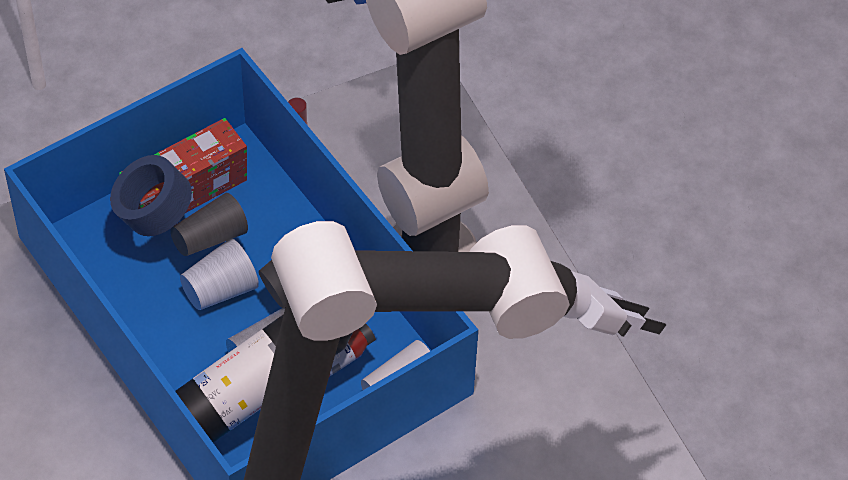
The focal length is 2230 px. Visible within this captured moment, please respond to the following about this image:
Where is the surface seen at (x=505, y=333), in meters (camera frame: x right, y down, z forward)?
(0.094, 0.108, 2.571)

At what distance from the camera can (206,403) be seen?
9.842ft

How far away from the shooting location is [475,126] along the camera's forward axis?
3446mm

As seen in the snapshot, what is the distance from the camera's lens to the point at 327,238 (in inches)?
96.07

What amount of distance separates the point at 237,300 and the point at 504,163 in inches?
18.57

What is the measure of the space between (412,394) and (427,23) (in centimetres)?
54.3

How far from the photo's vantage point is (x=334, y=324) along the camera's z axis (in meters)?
2.445

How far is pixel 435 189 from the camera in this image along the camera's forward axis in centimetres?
307.9

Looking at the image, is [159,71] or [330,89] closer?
[330,89]

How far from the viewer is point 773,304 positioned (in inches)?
170.70

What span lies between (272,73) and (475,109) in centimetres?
124.6

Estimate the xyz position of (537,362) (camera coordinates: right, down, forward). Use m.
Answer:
(0.163, 0.176, 3.204)

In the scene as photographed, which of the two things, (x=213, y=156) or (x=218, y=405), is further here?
(x=213, y=156)

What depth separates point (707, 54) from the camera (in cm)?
469.3

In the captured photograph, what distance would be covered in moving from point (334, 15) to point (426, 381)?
1822 mm

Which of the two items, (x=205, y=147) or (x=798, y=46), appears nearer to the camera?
(x=205, y=147)

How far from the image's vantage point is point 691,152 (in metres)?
4.544

